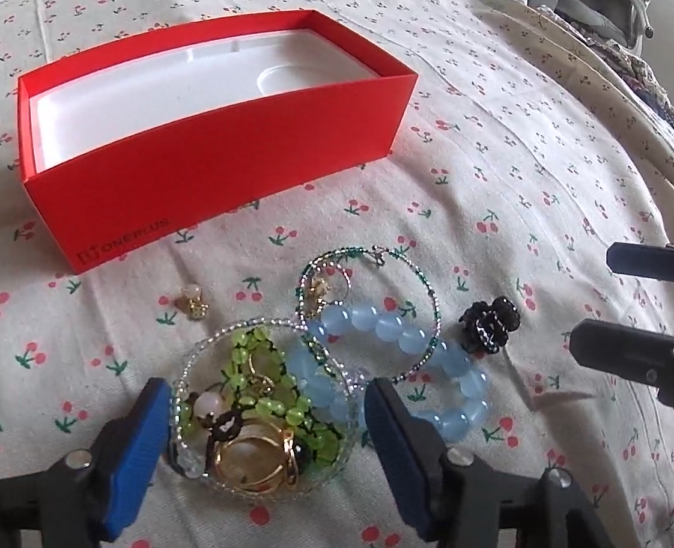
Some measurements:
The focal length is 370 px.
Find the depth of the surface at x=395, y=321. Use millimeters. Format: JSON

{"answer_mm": 143}

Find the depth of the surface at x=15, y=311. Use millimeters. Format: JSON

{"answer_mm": 103}

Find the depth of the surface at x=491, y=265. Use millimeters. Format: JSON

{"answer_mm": 175}

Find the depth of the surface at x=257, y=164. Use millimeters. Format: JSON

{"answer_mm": 148}

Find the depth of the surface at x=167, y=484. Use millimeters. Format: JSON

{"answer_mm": 94}

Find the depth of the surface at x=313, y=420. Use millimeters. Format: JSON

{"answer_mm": 118}

